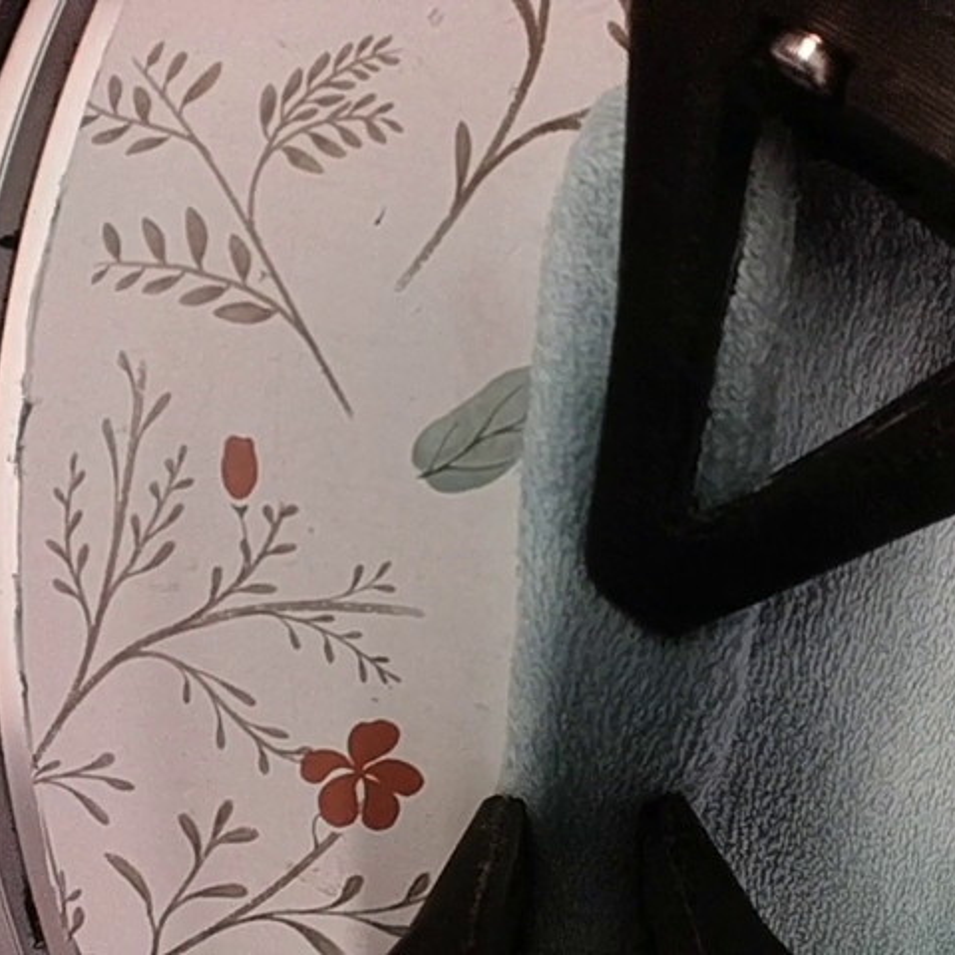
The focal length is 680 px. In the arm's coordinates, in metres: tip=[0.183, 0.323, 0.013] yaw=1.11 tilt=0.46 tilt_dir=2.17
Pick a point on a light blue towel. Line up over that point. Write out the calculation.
Light blue towel: pixel (938, 747)
Spot straight below the gripper: (581, 820)
Offset right in the image ≈ 0.060 m
Offset up in the image ≈ 0.004 m
Image right, in the arm's axes = (cos(yaw), sin(yaw)) = (cos(1.11), sin(1.11)) = (0.445, 0.896)
Image up, in the arm's axes = (-sin(yaw), cos(yaw)) = (-0.896, 0.445)
Move = offset right × image right + offset up × image up = 0.060 × (0.445, 0.896) + 0.004 × (-0.896, 0.445) = (0.023, 0.056) m
Goal = tip + move = (0.183, 0.323) + (0.023, 0.056) = (0.206, 0.379) m
Length of the move = √(0.023² + 0.056²) = 0.061 m
Already lined up (within 0.02 m)? 0.061 ≥ 0.02, so no
